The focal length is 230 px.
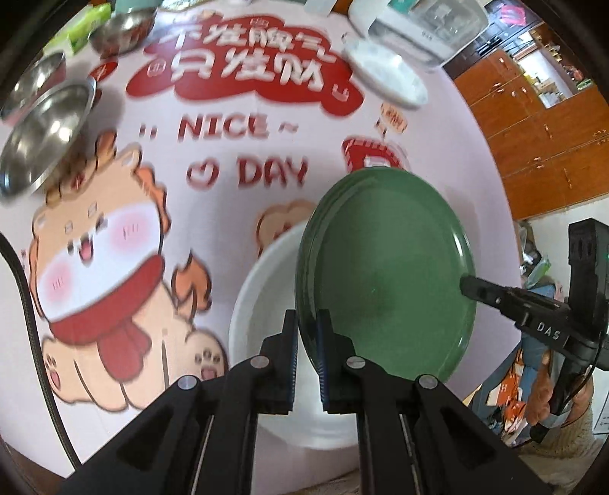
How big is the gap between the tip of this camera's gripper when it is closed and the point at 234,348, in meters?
0.07

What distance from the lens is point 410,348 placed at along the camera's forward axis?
152mm

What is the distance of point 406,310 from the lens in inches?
6.04

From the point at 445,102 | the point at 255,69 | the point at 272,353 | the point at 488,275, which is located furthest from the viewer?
the point at 445,102

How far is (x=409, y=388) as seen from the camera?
66 millimetres

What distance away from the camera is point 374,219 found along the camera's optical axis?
15.0cm

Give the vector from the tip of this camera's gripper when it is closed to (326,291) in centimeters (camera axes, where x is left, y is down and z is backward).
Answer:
(-1.4, -1.6, -0.2)

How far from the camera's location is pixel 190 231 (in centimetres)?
17.7

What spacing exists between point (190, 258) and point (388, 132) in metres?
0.30

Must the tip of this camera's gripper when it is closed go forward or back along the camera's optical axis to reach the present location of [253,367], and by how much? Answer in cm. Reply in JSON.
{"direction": "back", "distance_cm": 5.6}

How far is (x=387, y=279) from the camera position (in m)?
0.15

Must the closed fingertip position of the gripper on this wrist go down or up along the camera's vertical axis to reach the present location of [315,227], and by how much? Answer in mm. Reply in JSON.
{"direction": "up", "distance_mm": 52}

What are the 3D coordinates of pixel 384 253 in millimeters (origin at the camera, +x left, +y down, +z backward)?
(-54, -3, -149)

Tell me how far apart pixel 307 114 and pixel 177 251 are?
20.6 centimetres

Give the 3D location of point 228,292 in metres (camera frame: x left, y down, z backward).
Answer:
(0.059, 0.028, -0.181)

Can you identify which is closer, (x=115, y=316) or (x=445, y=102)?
(x=115, y=316)

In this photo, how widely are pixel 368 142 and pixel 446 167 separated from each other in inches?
6.79

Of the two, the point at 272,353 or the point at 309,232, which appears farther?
the point at 309,232

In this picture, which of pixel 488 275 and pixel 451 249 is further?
pixel 488 275

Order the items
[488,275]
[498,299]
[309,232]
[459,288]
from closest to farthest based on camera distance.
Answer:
[309,232]
[498,299]
[459,288]
[488,275]

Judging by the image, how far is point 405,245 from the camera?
15.7cm

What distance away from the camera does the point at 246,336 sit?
16.1cm

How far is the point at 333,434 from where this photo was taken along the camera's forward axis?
0.17 m

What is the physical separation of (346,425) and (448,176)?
1.269ft

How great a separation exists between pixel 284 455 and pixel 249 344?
13.1cm

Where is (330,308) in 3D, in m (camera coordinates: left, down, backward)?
(-0.016, 0.029, -0.133)

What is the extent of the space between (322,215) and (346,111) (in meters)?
0.22
